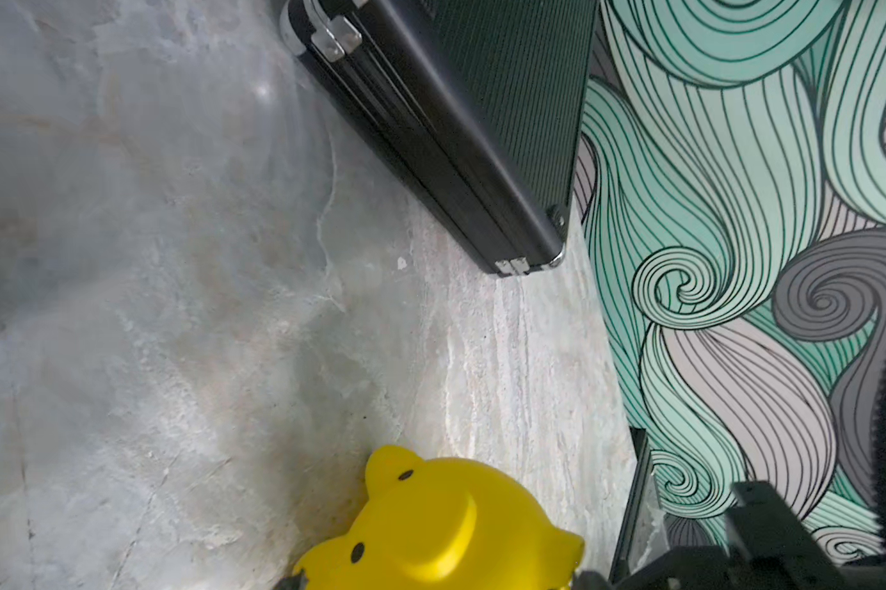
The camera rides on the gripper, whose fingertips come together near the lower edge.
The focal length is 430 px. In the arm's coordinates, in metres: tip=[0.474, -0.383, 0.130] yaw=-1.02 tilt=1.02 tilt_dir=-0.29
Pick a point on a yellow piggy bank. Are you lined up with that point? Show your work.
Yellow piggy bank: at (432, 584)
Spot straight below the gripper: (208, 509)
Gap right in the image ≈ 0.053 m
Gap up in the image ≈ -0.025 m
Image right, in the arm's axes = (cos(yaw), sin(yaw)) = (cos(-1.02), sin(-1.02)) = (0.523, -0.852)
Image up, in the arm's axes = (-sin(yaw), cos(yaw)) = (0.852, 0.523)
Move = gap right × image right + gap up × image up = 0.053 × (0.523, -0.852) + (-0.025) × (0.852, 0.523) = (0.006, -0.058) m
Goal = tip + move = (0.474, -0.383) + (0.006, -0.058) = (0.480, -0.441) m
Length of the move = √(0.006² + (-0.058)²) = 0.058 m
Lined up (within 0.02 m)? 0.058 ≥ 0.02, so no
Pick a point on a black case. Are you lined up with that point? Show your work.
Black case: at (445, 40)
Spot straight below the gripper: (208, 509)
Gap right in the image ≈ 0.067 m
Gap up in the image ≈ 0.201 m
Image right, in the arm's axes = (cos(yaw), sin(yaw)) = (cos(-1.02), sin(-1.02)) = (0.523, -0.852)
Image up, in the arm's axes = (-sin(yaw), cos(yaw)) = (0.852, 0.523)
Move = gap right × image right + gap up × image up = 0.067 × (0.523, -0.852) + 0.201 × (0.852, 0.523) = (0.206, 0.048) m
Goal = tip + move = (0.474, -0.383) + (0.206, 0.048) = (0.680, -0.335) m
Length of the move = √(0.206² + 0.048²) = 0.212 m
Lined up (within 0.02 m)? 0.212 ≥ 0.02, so no
